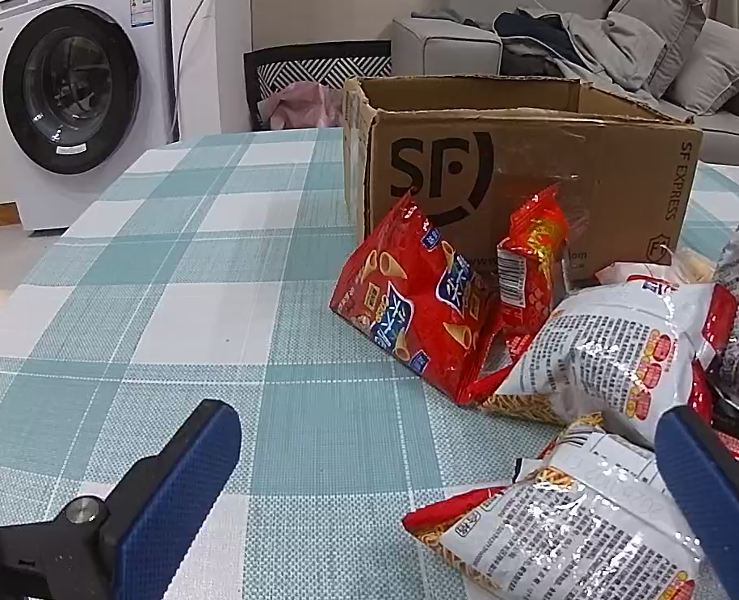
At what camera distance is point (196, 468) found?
0.09m

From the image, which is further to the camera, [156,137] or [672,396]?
[156,137]

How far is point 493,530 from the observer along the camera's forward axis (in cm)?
14.8

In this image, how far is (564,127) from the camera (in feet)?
0.88

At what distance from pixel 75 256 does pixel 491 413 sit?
1.325 ft

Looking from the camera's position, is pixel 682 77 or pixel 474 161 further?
pixel 682 77

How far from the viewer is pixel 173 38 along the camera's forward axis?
1417 millimetres

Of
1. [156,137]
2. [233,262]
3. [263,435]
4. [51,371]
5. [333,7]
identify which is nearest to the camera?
[263,435]

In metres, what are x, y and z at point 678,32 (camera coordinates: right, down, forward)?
(1.219, -1.082, 1.508)

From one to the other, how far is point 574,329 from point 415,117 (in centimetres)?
14.5

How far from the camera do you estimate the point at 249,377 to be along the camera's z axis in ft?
0.96

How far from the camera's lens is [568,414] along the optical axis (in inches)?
8.30

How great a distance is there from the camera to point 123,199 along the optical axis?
544 mm

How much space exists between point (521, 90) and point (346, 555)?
42.0 cm

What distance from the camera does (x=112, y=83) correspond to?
1.42 metres

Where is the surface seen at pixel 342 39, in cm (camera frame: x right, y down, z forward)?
(-16.8, -126.6, 221.3)

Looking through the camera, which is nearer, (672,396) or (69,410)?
(672,396)

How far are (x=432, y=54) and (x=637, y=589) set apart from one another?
1313mm

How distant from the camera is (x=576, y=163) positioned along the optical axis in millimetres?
281

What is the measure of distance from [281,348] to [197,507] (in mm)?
226

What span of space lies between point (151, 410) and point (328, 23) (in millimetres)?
2364

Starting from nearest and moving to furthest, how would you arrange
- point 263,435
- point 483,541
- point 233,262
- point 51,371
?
point 483,541
point 263,435
point 51,371
point 233,262

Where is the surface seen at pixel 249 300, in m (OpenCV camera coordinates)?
(-0.090, 0.001, 0.367)
